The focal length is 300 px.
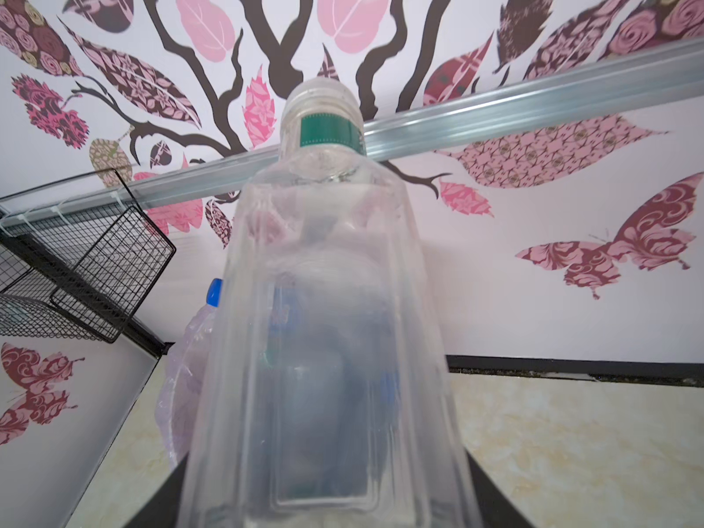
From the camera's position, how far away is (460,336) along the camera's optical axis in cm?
54.9

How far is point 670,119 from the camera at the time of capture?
0.28m

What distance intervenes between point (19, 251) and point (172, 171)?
0.42m

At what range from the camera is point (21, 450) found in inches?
20.17

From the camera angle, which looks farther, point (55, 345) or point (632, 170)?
point (55, 345)

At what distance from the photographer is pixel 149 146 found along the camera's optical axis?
352mm

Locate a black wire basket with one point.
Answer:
(53, 284)

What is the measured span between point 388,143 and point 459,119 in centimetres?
6.1

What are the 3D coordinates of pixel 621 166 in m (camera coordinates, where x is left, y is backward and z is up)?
(-0.268, -0.319, 0.092)

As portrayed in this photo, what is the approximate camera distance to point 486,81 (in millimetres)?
270

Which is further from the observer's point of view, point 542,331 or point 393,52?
point 542,331

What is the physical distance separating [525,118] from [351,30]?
0.16 meters

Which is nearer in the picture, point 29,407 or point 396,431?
point 396,431

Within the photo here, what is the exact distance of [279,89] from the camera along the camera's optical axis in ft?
0.94

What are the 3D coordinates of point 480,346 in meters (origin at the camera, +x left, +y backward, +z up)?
(-0.225, -0.557, -0.137)

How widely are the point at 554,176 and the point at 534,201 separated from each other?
0.03 meters

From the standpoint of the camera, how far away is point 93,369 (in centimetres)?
63.1

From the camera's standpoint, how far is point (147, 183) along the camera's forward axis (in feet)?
1.17
